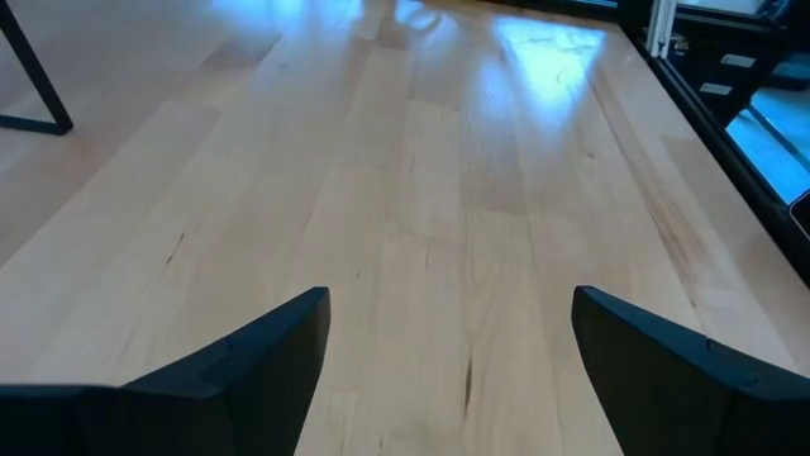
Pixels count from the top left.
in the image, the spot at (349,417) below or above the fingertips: below
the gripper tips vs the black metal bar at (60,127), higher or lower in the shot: lower
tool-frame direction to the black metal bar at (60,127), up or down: up
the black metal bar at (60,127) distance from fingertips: 0.306 metres
